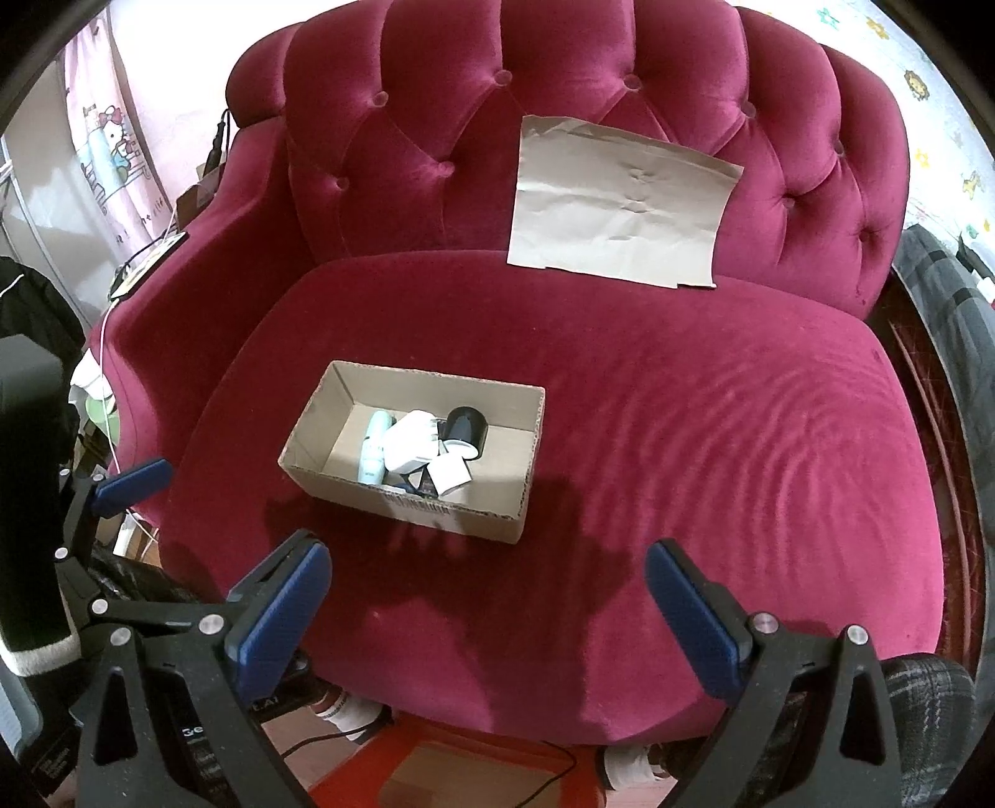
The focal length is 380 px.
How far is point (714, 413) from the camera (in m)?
0.364
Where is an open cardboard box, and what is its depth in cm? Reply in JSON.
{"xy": [324, 479], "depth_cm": 29.6}
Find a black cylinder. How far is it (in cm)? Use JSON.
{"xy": [467, 425], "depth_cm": 34.1}
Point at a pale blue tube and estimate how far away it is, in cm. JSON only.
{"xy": [374, 450], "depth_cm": 34.4}
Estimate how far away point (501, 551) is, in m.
0.316
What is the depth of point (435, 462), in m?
0.328
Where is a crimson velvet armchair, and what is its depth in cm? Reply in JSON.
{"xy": [716, 434], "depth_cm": 35.1}
